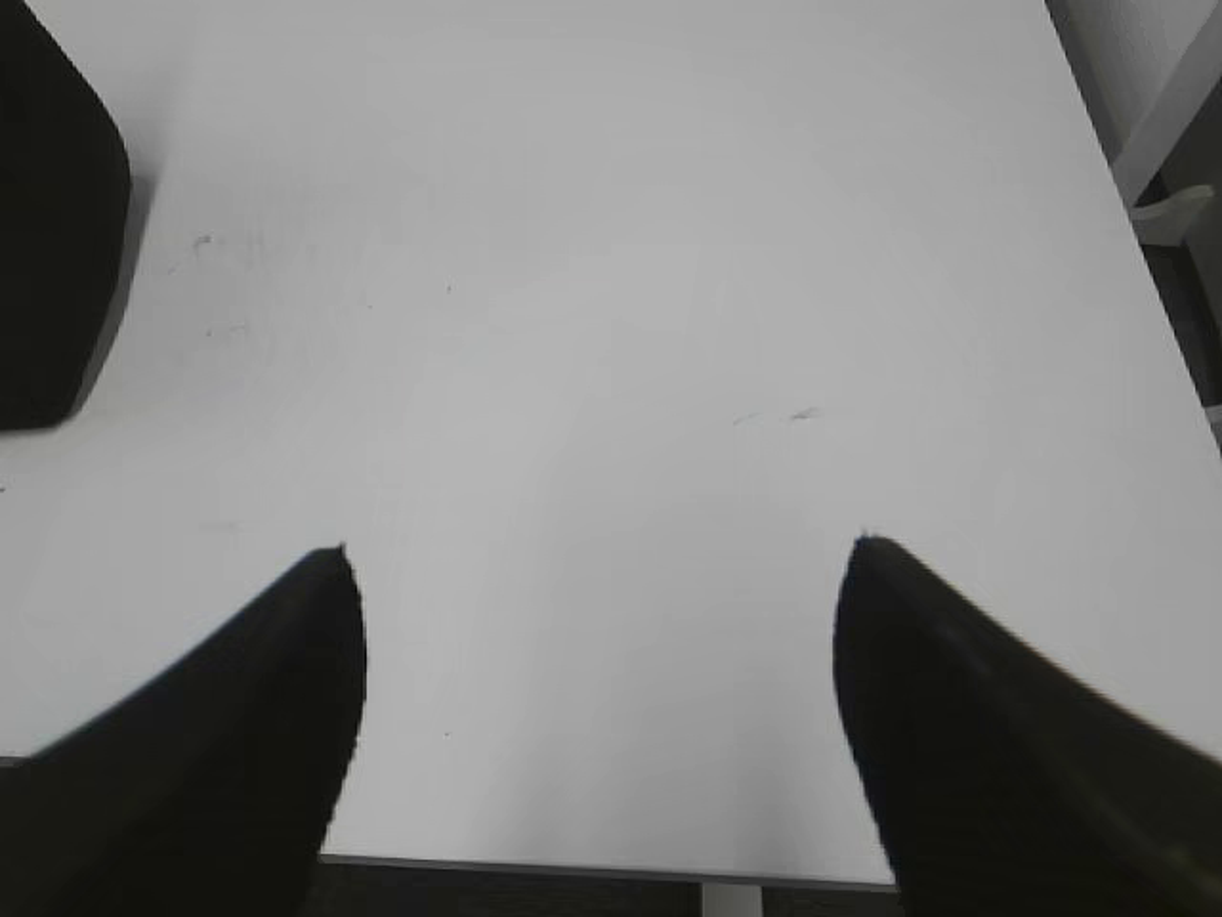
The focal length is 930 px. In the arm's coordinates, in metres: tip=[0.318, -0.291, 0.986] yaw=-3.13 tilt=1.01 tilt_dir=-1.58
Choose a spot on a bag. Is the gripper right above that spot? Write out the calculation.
Bag: at (56, 230)
Spot straight below the gripper: (582, 894)
Gap right in the picture ≈ -0.201 m
Gap up in the picture ≈ 0.221 m
Picture right, in the arm's axes = (cos(yaw), sin(yaw)) = (cos(-3.13), sin(-3.13)) = (-1.000, -0.012)
Picture up, in the arm's axes = (-sin(yaw), cos(yaw)) = (0.012, -1.000)
Move = gap right × picture right + gap up × picture up = -0.201 × (-1.000, -0.012) + 0.221 × (0.012, -1.000) = (0.204, -0.219) m
Goal = tip + move = (0.318, -0.291) + (0.204, -0.219) = (0.522, -0.510) m
Distance to move = √(0.204² + (-0.219)²) = 0.299 m
Lined up (within 0.02 m)? 0.299 ≥ 0.02, so no
